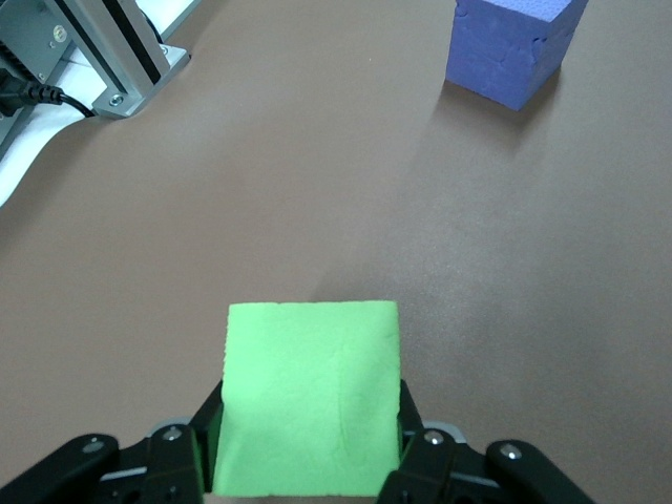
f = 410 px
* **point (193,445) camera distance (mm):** 112
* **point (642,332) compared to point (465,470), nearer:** point (465,470)
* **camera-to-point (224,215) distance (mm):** 262
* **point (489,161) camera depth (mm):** 257
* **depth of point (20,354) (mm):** 234
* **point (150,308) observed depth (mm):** 238
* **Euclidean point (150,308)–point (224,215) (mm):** 72
